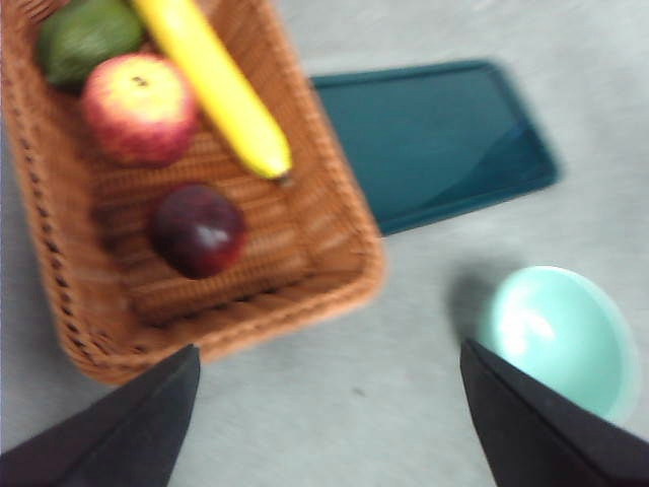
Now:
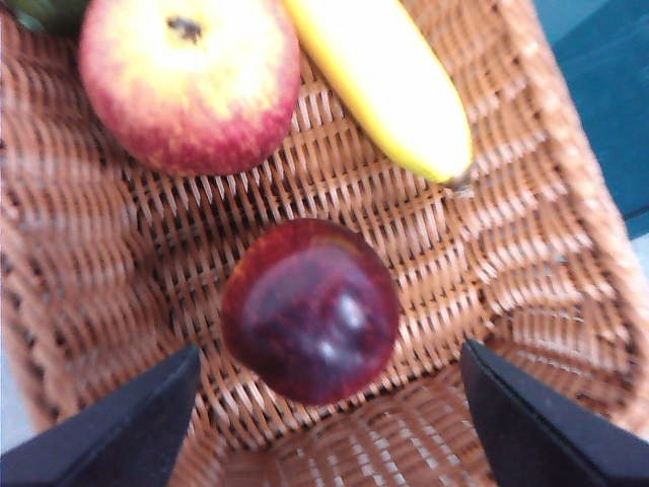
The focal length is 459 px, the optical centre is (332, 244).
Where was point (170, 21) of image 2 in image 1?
[134, 78]
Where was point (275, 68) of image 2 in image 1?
[180, 104]
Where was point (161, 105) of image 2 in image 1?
[123, 112]
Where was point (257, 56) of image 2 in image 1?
[173, 97]
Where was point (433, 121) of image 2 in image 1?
[268, 144]
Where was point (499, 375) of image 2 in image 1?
on the gripper
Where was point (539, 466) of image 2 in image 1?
on the gripper
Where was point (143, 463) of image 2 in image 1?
on the gripper
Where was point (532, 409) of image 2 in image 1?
on the gripper
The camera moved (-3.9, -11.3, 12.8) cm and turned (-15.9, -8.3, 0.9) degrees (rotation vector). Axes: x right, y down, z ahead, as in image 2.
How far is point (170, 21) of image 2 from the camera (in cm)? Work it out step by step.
Same point in image 1: (134, 78)
Lens distortion: small
Without the rotation = (134, 78) rotated by (15.9, 8.3, -0.9) degrees = (182, -69)
Shift in y = -69 - 21 = -90 px
Pixels from centre = -69 - 244 = -313 px
Depth = (focal length × move down - pixels from centre × move ahead) / shift = (459 × (-11.3) - (-313) × 12.8) / (-90) = (-5186.7 - (-4006.4)) / (-90) = -1180.3 / (-90) = 13.1 cm
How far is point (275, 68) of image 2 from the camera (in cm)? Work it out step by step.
Same point in image 1: (180, 104)
Lens distortion: small
Without the rotation = (180, 104) rotated by (15.9, 8.3, -0.9) degrees = (233, -41)
Shift in y = -41 - 68 = -109 px
Pixels from centre = -41 - 244 = -285 px
Depth = (focal length × move down - pixels from centre × move ahead) / shift = (459 × (-11.3) - (-285) × 12.8) / (-109) = (-5186.7 - (-3648)) / (-109) = -1538.7 / (-109) = 14.1 cm
